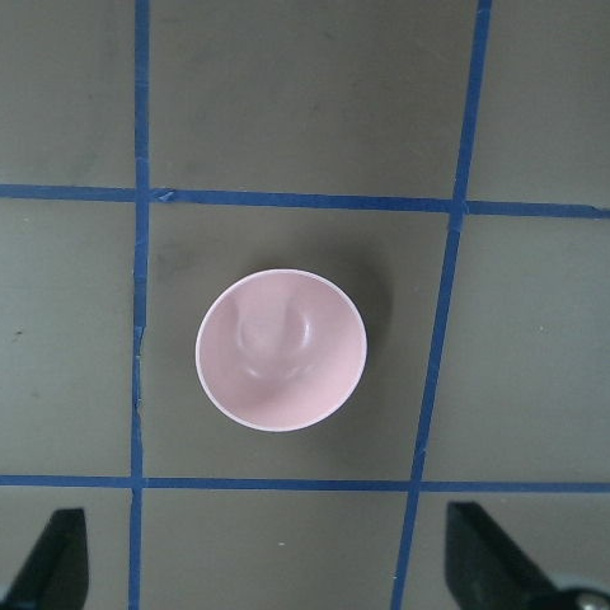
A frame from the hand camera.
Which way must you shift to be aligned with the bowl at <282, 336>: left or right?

right

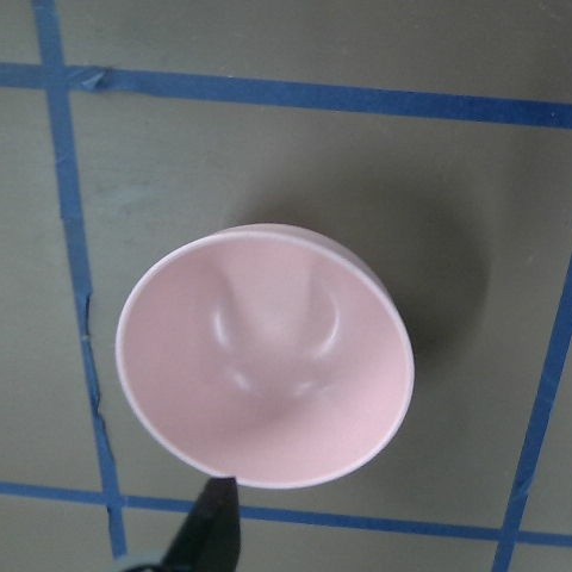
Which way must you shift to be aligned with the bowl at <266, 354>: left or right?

left

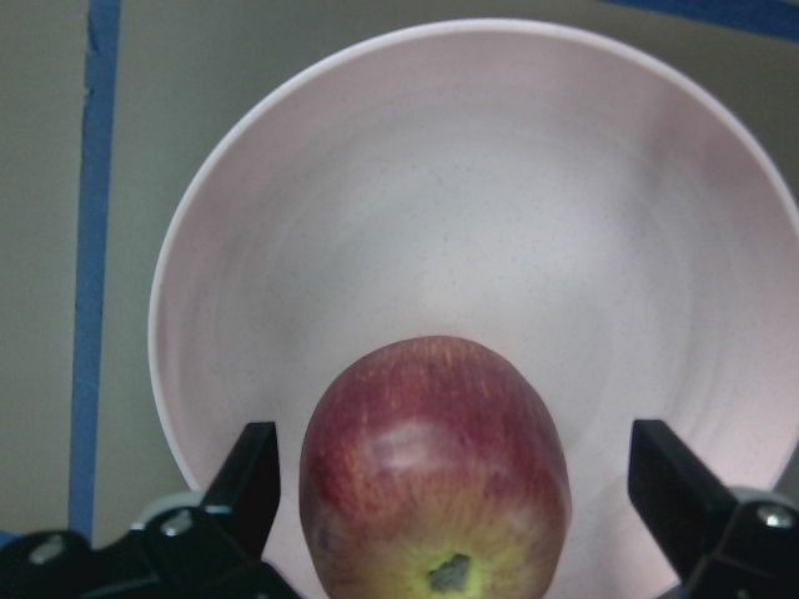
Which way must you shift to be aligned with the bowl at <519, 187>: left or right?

right

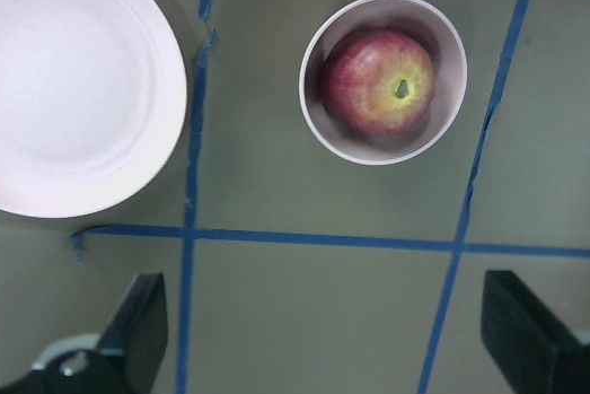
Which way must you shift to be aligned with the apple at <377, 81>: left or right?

right

